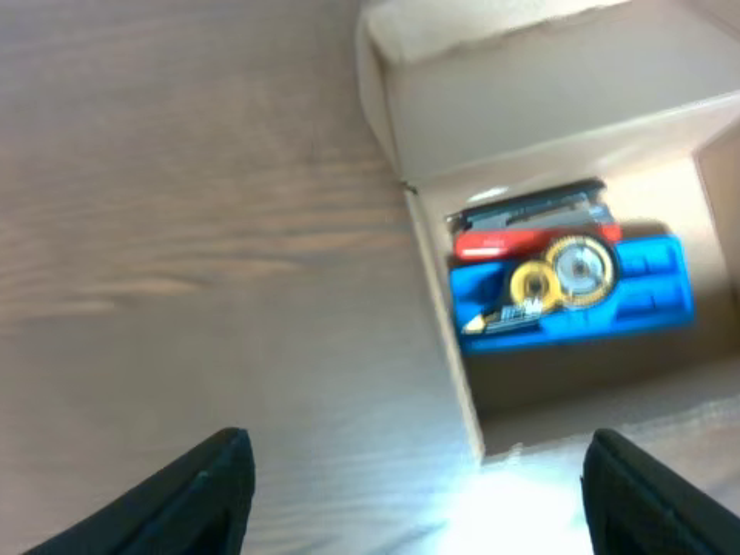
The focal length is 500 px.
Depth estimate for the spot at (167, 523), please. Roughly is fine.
It's 7 centimetres away.
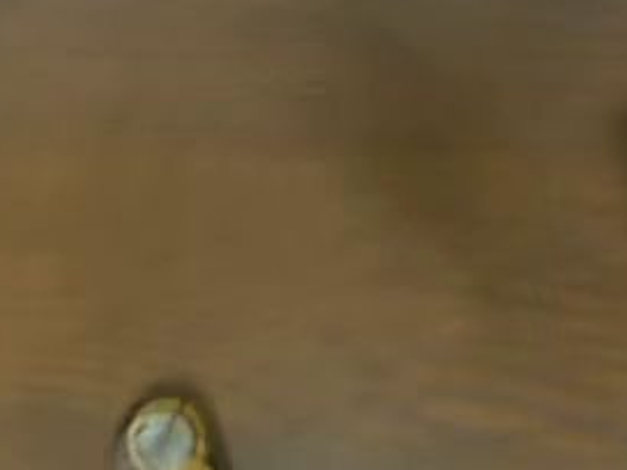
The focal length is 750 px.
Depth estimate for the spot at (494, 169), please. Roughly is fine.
It's 38 centimetres away.
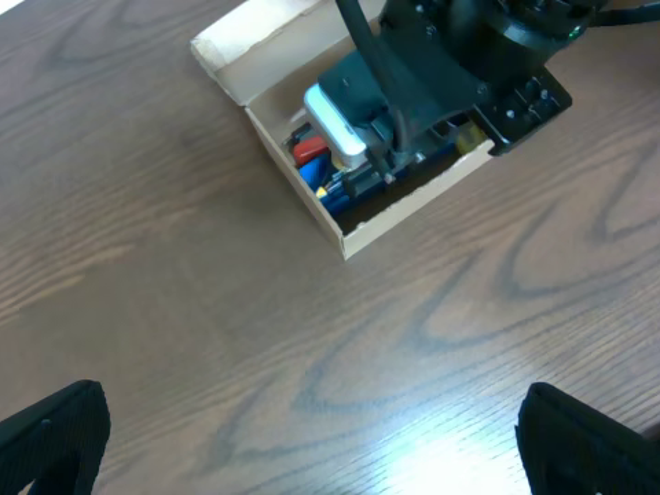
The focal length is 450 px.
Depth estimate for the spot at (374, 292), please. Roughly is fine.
It's 42 centimetres away.
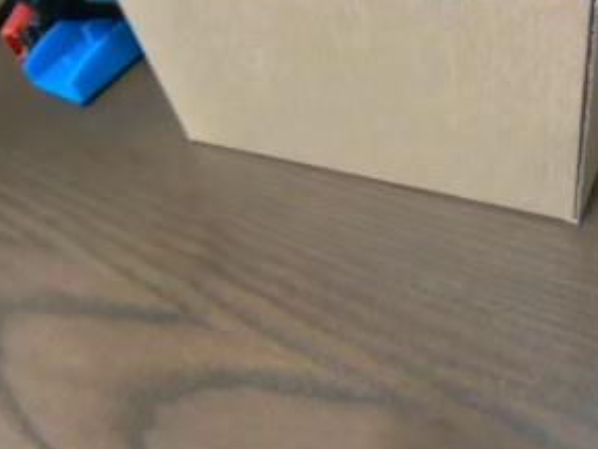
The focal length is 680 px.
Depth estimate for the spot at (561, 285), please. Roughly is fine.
It's 24 centimetres away.
